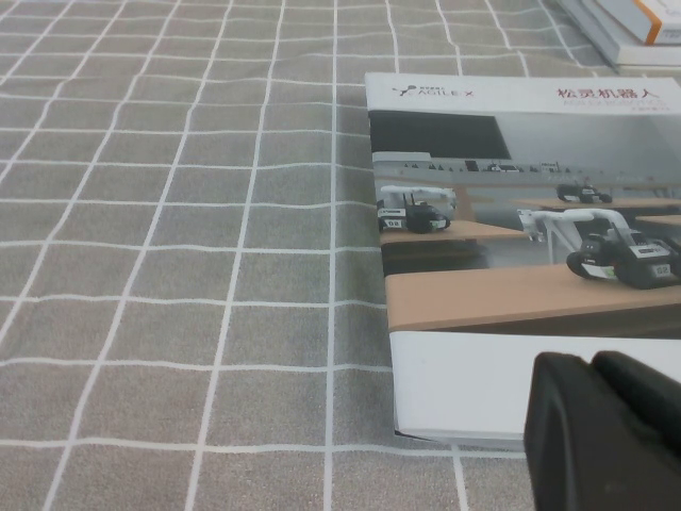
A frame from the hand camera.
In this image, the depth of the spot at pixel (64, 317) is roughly 29.8 centimeters.
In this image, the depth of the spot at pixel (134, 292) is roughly 30.8 centimeters.
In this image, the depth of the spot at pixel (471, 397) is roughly 22.5 centimeters.
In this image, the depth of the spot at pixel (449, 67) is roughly 47.2 centimeters.
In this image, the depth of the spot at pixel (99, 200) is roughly 36.4 centimeters.
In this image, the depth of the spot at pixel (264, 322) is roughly 29.0 centimeters.
